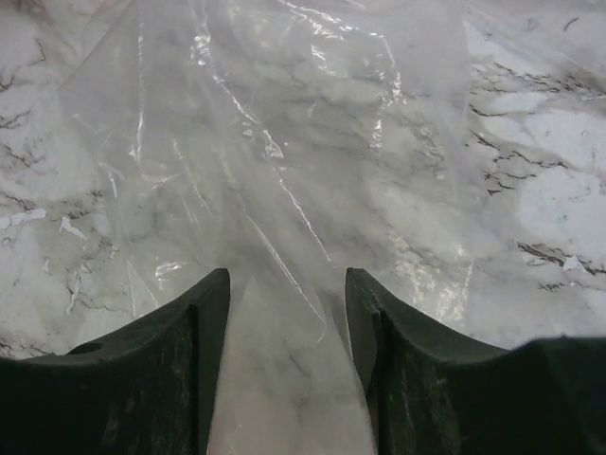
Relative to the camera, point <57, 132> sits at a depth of 22.5cm.
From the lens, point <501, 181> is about 19.6cm away.
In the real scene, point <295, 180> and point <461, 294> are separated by 10.6cm, point to point.
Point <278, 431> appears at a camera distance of 18.9cm.
